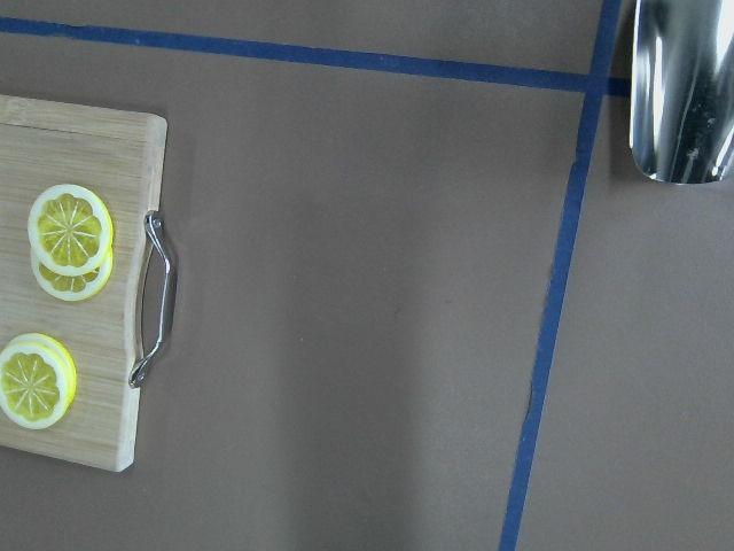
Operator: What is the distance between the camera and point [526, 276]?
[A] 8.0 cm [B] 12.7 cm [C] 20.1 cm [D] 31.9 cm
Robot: D
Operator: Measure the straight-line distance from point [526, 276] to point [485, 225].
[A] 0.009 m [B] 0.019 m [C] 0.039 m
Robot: C
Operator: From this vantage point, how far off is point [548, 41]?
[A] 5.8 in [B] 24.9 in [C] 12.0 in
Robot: C
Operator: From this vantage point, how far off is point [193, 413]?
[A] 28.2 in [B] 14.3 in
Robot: B
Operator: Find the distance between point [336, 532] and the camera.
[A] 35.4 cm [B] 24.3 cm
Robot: A
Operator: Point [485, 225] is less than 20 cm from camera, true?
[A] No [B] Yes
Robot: A
